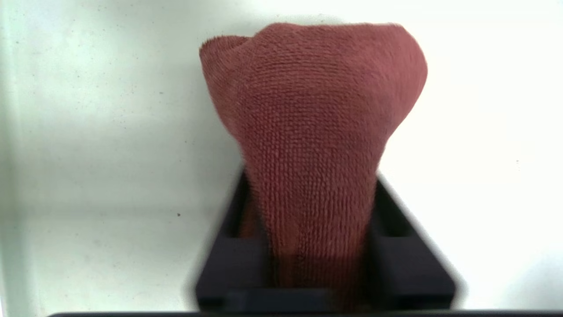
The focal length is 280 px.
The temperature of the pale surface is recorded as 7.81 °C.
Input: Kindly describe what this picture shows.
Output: The picture shows a reddish-brown piece of textured fabric between the blurred dark parts of a gripper, against a whitish surface with a few small dark specks.
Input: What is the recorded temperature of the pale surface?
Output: 7.81 °C
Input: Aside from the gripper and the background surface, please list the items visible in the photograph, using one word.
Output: Cloth
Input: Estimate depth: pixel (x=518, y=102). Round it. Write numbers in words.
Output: fourteen centimetres
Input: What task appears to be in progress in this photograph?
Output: A gripper appears to be handling a piece of reddish-brown fabric above a pale surface.
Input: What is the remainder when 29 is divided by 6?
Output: The remainder is 5.
